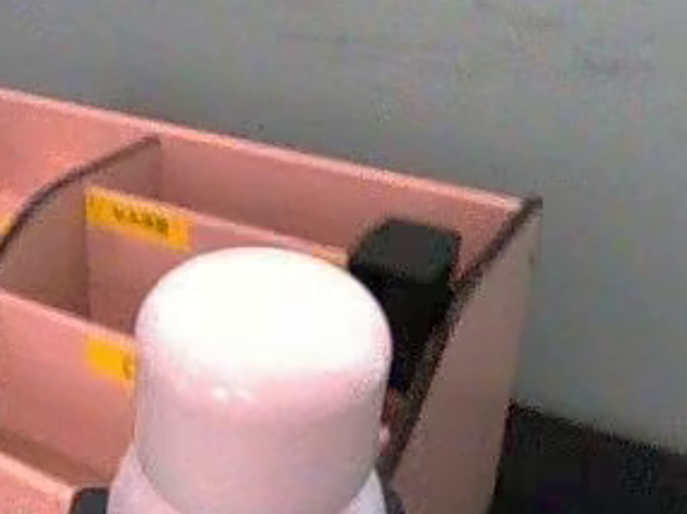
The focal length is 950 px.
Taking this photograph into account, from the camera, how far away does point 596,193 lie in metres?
0.440

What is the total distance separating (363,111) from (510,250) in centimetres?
17.1

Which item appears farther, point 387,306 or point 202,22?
point 202,22

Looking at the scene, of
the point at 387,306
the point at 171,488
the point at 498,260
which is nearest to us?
the point at 171,488

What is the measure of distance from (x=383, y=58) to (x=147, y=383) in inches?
13.97

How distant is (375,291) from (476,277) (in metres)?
0.033

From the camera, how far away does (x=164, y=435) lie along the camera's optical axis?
0.119m

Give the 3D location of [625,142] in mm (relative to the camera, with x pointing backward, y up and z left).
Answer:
(-426, 49, -119)

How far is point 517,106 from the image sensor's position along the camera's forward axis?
0.439 m

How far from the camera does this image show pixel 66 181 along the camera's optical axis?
1.182 feet

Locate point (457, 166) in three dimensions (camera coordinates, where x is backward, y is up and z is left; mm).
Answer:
(-462, 43, -53)

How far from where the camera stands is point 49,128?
1.429ft

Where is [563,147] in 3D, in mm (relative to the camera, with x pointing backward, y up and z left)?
(-438, 49, -95)

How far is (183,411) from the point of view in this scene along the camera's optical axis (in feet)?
0.378

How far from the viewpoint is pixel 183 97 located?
20.10 inches

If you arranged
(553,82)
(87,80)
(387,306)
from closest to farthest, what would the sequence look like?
1. (387,306)
2. (553,82)
3. (87,80)

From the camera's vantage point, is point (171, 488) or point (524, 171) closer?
point (171, 488)

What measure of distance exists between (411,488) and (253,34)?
0.276 meters

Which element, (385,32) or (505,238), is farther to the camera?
(385,32)

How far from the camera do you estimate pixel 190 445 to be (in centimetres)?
11.7

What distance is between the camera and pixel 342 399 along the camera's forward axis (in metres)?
0.116

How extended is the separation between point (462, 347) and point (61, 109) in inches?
9.28

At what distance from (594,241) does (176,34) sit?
23.4cm
